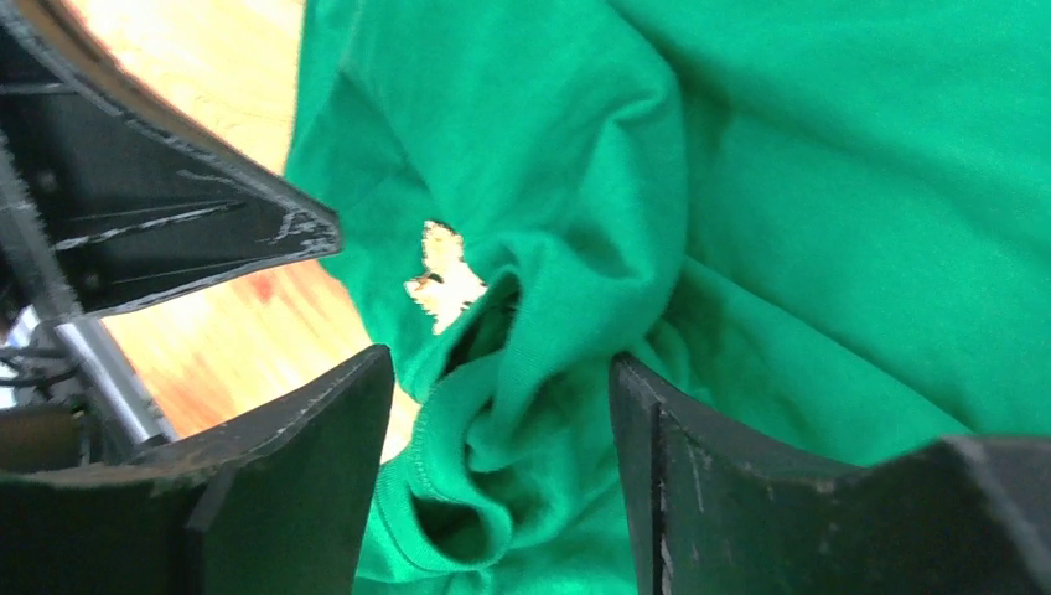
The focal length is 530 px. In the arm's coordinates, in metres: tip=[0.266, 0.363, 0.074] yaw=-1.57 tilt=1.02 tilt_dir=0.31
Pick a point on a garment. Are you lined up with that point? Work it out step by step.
Garment: pixel (735, 180)
Spot straight below the gripper: (498, 358)
Error right in the image ≈ 0.059 m
Error up in the image ≈ 0.055 m
Image right, in the arm's axes = (cos(yaw), sin(yaw)) = (cos(-1.57), sin(-1.57)) = (0.001, -1.000)
Image up, in the arm's axes = (-sin(yaw), cos(yaw)) = (1.000, 0.001)
Move = error right · image right + error up · image up = 0.059 · (0.001, -1.000) + 0.055 · (1.000, 0.001) = (0.055, -0.059) m
New position = tip + move = (0.266, 0.363) + (0.055, -0.059) = (0.321, 0.304) m
Distance to move = √(0.055² + (-0.059)²) = 0.081 m
Lined up (within 0.02 m)? 0.081 ≥ 0.02, so no
